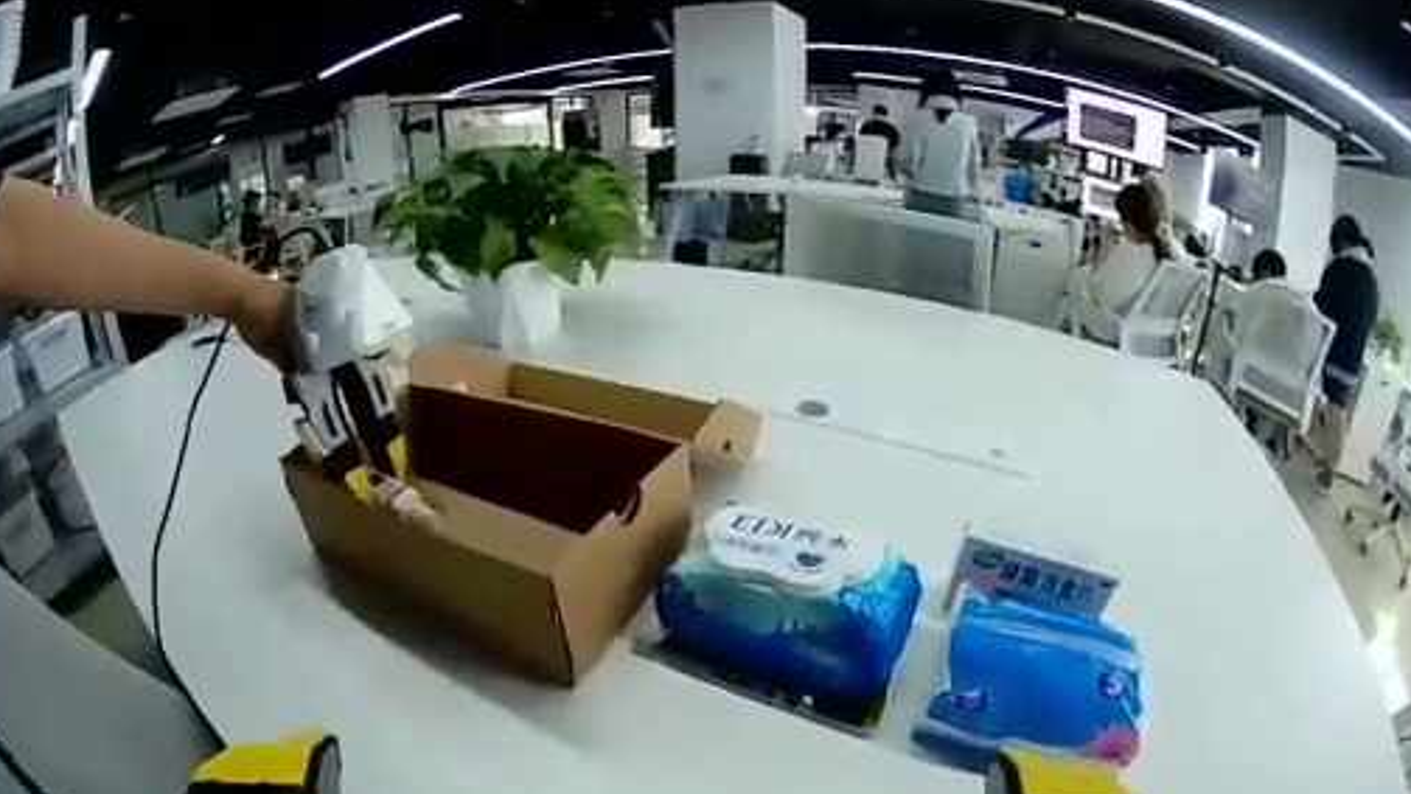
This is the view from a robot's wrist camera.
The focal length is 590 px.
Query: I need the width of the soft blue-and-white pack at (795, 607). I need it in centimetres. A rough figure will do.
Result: About 10 cm, judging by the image.
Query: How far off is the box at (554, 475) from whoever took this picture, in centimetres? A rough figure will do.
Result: It's about 46 cm away.
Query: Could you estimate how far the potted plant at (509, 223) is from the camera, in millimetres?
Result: Estimated at 709 mm.
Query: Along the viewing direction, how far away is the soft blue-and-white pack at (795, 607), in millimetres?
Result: Roughly 311 mm.
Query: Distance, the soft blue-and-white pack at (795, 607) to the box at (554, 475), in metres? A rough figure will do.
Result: It comes to 0.23 m.
